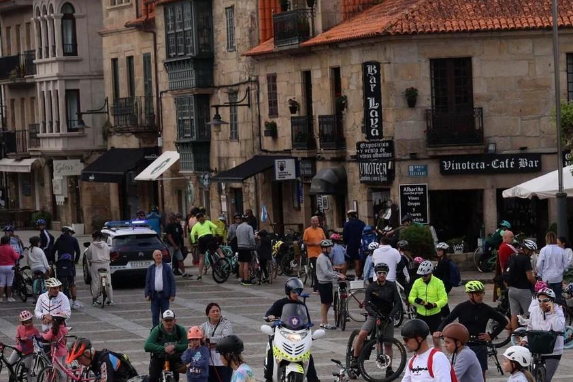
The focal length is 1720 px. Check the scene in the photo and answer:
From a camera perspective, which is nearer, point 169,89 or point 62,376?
point 62,376

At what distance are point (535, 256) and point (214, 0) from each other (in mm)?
26900

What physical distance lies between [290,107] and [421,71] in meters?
7.97

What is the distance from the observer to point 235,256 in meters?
42.2

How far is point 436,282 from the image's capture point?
2299 cm

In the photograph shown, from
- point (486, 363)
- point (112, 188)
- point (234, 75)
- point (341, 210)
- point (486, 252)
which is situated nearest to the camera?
point (486, 363)

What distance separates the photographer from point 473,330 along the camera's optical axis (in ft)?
63.9

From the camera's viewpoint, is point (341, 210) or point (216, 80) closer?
point (341, 210)

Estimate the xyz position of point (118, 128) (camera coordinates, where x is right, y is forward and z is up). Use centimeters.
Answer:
(-657, 6841, 245)

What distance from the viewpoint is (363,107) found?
151ft

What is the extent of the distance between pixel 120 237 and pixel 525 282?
17.7 m

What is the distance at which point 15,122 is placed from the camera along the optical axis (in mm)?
79387

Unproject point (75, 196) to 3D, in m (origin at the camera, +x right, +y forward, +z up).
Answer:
(-8.80, 72.64, -0.25)

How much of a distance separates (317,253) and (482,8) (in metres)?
11.1

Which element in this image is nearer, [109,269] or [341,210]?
[109,269]

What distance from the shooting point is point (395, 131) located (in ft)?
147

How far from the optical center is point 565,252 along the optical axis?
93.0 ft

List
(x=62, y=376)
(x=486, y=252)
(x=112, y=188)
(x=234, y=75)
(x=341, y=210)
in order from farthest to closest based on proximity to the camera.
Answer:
(x=112, y=188) > (x=234, y=75) > (x=341, y=210) > (x=486, y=252) > (x=62, y=376)

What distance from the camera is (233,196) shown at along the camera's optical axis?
58119mm

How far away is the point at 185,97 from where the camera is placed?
201ft

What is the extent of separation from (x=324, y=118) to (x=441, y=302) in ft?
86.5

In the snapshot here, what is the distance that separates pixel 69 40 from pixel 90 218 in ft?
24.2

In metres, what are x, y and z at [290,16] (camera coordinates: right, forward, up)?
(0.12, 51.26, 5.15)
